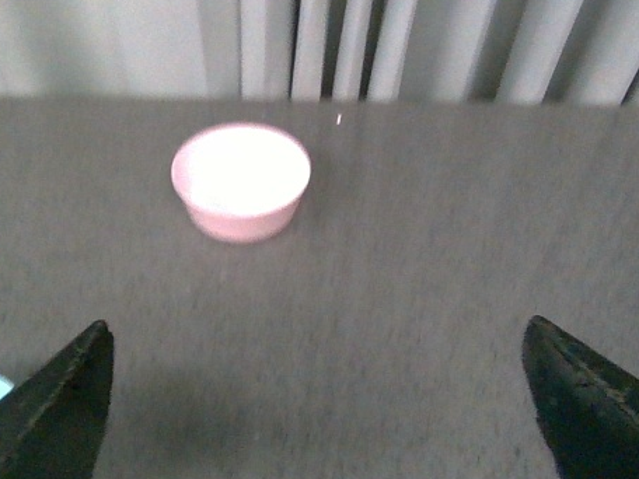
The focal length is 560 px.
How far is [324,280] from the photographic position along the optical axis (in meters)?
0.45

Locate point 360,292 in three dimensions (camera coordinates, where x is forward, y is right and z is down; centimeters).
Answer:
(44.8, 3.2, 4.1)

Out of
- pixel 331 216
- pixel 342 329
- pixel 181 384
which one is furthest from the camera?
pixel 331 216

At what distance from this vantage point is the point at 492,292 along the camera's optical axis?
45.9 centimetres

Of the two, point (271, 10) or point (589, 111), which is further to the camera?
point (589, 111)

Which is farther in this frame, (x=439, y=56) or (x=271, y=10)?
(x=439, y=56)

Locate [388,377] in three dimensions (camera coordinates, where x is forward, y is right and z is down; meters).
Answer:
(0.398, 0.047, 0.095)

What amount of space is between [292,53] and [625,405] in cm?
56.8

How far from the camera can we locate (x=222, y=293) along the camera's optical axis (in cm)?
43.6

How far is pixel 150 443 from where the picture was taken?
0.35 meters

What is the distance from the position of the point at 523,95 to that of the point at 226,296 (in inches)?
17.06

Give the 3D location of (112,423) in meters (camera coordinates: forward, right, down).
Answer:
(0.357, -0.134, 0.120)

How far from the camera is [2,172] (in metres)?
0.52

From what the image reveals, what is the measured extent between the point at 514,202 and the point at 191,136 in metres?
0.33

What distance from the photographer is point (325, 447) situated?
1.181 ft

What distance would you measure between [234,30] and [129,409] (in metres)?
0.39

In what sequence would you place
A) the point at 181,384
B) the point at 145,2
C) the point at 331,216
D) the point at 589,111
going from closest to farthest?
1. the point at 181,384
2. the point at 331,216
3. the point at 145,2
4. the point at 589,111

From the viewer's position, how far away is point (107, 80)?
24.02 inches

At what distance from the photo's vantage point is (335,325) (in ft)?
1.39

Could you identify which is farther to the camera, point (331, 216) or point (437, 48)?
point (437, 48)

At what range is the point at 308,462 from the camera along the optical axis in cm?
35.2

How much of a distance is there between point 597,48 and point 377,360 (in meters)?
0.45

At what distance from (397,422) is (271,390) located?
8.5 centimetres
